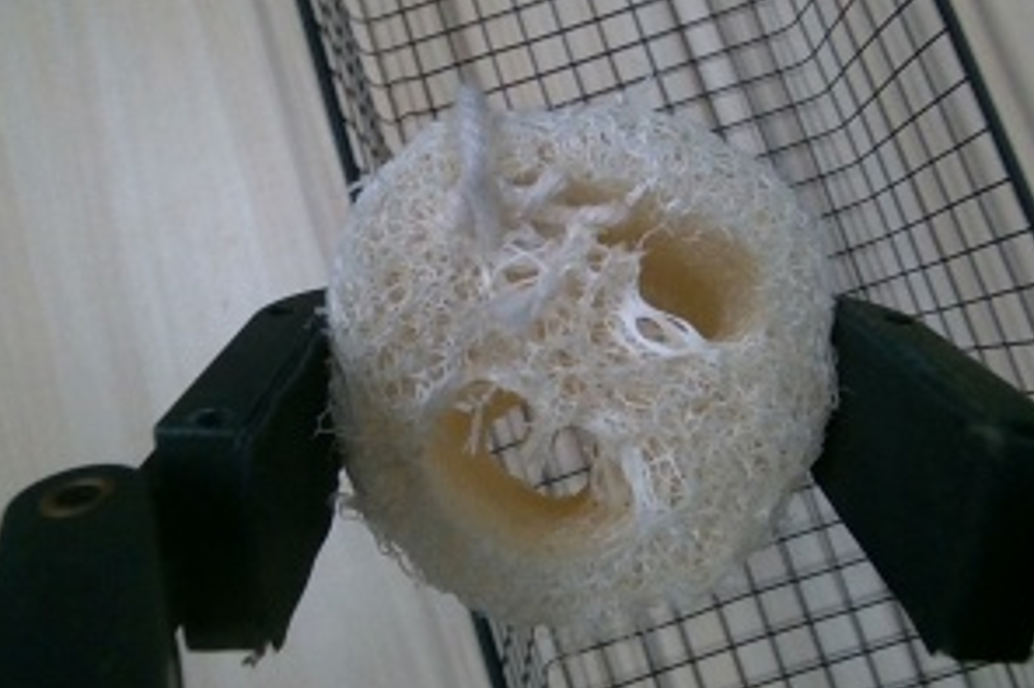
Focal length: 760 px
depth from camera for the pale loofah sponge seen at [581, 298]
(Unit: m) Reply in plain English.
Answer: Relative to the camera, the pale loofah sponge seen at [581, 298] sits at a depth of 0.073 m.
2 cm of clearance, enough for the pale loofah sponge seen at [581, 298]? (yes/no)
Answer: No.
